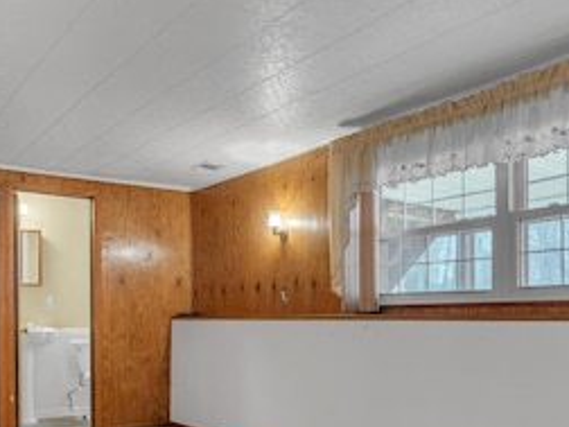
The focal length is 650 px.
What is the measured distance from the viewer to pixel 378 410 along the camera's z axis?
12.4 ft

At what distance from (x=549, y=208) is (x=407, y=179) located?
3.15 ft

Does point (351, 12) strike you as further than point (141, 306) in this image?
No

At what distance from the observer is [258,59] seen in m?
3.52

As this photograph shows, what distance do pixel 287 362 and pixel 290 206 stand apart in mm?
1340

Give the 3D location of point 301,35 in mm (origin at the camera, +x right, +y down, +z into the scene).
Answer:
(98, -803, 3210)

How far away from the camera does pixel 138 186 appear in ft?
21.5

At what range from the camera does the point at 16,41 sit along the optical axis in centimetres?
337

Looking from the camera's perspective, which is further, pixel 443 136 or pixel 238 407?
pixel 238 407

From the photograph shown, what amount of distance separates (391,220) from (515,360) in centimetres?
154

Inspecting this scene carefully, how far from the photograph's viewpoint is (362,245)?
4315 millimetres

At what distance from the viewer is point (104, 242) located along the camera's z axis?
626cm

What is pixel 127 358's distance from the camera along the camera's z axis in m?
6.19

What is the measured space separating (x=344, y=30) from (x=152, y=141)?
230 centimetres

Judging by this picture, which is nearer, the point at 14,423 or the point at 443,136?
the point at 443,136

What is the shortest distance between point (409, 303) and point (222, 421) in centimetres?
217

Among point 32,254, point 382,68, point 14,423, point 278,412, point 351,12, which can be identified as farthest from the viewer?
point 32,254

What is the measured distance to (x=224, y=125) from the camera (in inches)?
183

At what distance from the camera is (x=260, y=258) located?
5659 millimetres

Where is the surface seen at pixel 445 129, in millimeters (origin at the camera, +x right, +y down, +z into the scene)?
(946, -467, 3815)

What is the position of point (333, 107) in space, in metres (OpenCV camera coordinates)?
(0.32, -0.63, 4.21)

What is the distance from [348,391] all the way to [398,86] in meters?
1.87

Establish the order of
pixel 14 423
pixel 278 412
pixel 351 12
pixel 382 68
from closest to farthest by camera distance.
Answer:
pixel 351 12 → pixel 382 68 → pixel 278 412 → pixel 14 423
